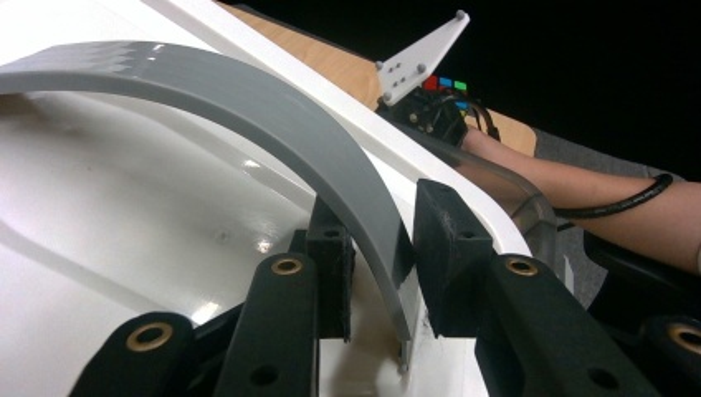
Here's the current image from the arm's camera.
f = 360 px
Seen from the camera, the surface at (685, 282) lies at a depth of 0.373 meters.
Taking depth into account, the surface at (667, 209) and the surface at (640, 219) are 0.024 meters apart.
Of the two, the surface at (316, 57) and the surface at (652, 207), the one nearest the camera is the surface at (652, 207).
